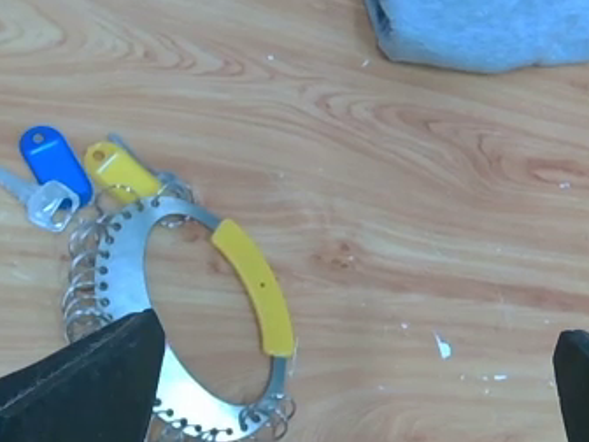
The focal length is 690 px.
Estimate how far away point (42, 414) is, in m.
0.096
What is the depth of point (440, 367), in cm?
40.9
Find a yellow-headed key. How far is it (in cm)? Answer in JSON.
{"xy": [116, 167], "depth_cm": 36.5}
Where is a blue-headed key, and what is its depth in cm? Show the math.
Pixel: (46, 163)
Opposite edges: (35, 180), (76, 155)
Apparent size = √((76 − 35)² + (180 − 155)²) = 48 px
Actual size ≈ 2.4 cm
Depth = focal length × actual size / apparent size = 690 × 2.4 / 48 = 34.5 cm
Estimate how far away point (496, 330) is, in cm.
43.1
